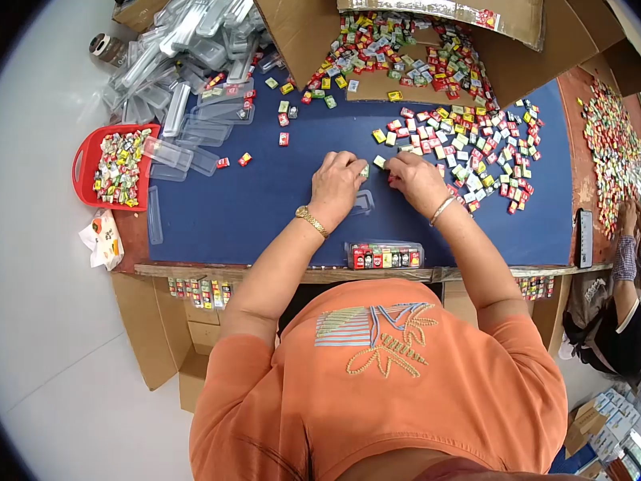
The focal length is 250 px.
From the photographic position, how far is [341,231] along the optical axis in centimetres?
46.6

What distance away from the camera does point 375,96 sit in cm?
42.1

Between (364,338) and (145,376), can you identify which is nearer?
(364,338)

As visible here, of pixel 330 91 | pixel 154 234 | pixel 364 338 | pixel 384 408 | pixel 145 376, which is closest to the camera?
pixel 384 408

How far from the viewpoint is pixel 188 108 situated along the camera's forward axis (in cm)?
45.2

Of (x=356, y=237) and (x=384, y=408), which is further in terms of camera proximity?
(x=356, y=237)

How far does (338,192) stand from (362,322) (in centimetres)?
20.7

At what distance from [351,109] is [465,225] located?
0.990ft

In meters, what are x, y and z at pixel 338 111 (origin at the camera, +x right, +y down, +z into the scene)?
(0.031, -0.254, 0.437)

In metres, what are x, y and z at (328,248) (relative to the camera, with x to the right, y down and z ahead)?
(0.014, 0.015, 0.474)

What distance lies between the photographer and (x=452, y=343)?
21.7 cm

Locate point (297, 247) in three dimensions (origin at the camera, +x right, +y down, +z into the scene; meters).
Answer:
(-0.035, 0.011, 0.371)

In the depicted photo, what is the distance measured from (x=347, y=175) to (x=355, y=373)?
0.929 feet

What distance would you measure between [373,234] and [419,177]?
0.145 m

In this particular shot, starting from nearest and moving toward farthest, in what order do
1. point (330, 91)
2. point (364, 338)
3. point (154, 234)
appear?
point (364, 338) → point (330, 91) → point (154, 234)

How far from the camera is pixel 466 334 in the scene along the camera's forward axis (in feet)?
0.724

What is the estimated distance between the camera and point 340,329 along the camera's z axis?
0.259 m

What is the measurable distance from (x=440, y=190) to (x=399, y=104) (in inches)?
8.26

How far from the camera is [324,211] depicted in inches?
15.11

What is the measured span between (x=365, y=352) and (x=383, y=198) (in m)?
0.295

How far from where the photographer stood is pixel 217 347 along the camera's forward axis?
271 mm

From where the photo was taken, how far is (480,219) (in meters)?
0.432
